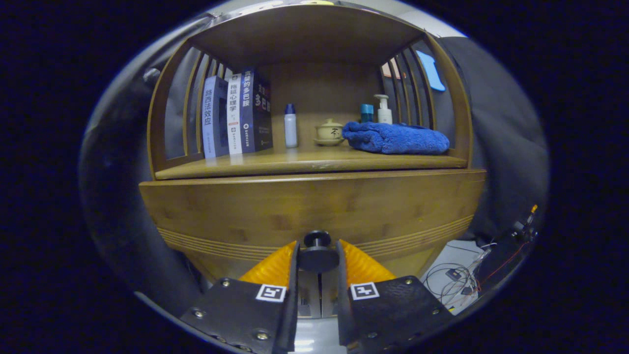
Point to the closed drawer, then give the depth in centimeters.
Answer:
(314,209), 16.8 centimeters

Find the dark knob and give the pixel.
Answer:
[317, 254]

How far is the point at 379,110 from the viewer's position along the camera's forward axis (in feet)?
1.384

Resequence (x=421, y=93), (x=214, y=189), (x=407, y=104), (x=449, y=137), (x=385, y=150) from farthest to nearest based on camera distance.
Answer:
1. (x=449, y=137)
2. (x=407, y=104)
3. (x=421, y=93)
4. (x=385, y=150)
5. (x=214, y=189)

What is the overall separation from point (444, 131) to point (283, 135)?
30.10 inches

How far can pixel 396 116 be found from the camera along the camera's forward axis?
42.2 centimetres

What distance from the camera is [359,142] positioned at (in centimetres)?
27.8

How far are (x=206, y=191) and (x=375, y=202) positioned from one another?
19.8cm

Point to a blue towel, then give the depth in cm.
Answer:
[395,138], 21.1 cm

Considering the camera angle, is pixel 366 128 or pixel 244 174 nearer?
pixel 244 174

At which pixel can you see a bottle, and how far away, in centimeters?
[291, 126], 40.8 centimeters

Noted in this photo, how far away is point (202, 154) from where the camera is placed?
31.7 cm

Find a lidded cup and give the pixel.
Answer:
[329, 132]

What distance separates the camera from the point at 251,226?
171mm

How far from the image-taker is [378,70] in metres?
0.430

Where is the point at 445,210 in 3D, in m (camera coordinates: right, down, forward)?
(0.200, 0.048, 0.190)

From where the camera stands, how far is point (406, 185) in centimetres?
16.9

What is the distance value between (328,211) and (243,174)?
0.109m

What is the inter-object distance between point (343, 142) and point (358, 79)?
306 mm

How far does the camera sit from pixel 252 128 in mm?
344

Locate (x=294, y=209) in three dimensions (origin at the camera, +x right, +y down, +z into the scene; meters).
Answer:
(-0.025, 0.032, 0.167)

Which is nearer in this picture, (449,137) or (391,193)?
(391,193)

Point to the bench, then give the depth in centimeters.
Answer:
[304, 162], 17.6 centimeters
